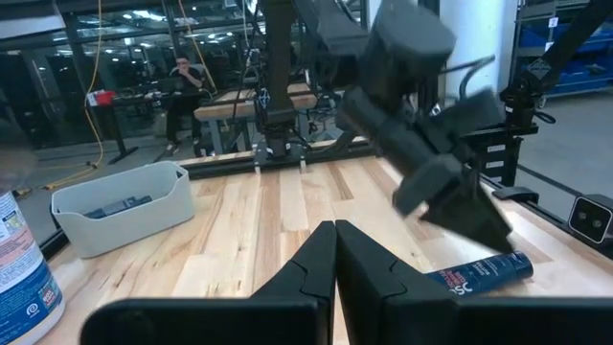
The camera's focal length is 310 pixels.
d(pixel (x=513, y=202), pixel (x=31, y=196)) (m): 4.34
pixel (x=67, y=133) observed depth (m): 4.25
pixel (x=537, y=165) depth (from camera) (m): 2.71
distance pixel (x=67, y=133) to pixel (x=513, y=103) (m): 5.21
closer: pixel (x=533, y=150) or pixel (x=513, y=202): pixel (x=513, y=202)
